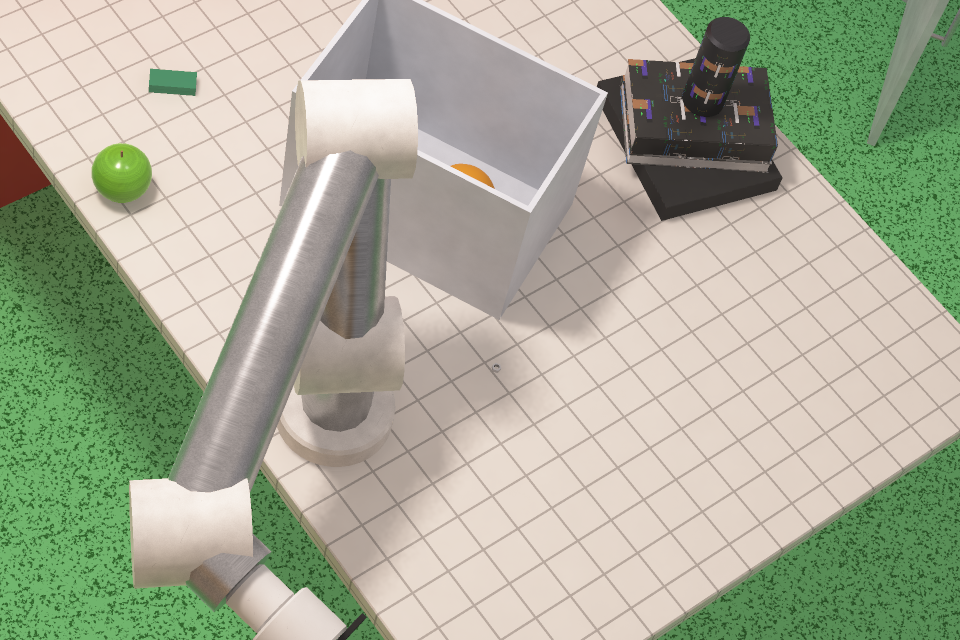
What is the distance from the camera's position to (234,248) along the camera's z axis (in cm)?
239.9

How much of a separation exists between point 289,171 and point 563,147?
327 mm

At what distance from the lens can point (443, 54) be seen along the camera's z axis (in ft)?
7.875

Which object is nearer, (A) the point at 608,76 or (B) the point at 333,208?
(B) the point at 333,208

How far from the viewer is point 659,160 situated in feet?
8.254

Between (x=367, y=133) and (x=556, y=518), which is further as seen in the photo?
(x=556, y=518)

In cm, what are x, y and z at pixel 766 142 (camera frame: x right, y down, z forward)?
(35.2, -21.8, 250.1)

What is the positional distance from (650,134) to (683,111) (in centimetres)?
5.9

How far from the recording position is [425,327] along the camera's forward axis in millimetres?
2380

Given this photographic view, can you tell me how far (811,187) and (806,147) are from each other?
91.4cm

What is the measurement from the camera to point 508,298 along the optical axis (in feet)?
7.821

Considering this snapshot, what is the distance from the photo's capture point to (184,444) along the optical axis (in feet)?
6.351

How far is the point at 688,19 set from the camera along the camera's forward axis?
358.9 cm

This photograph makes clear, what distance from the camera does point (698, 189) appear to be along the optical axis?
2512 millimetres

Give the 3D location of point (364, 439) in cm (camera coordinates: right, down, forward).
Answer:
(-12.8, 13.2, 224.8)

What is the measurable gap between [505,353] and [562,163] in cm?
25.1

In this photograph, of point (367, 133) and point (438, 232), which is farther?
point (438, 232)
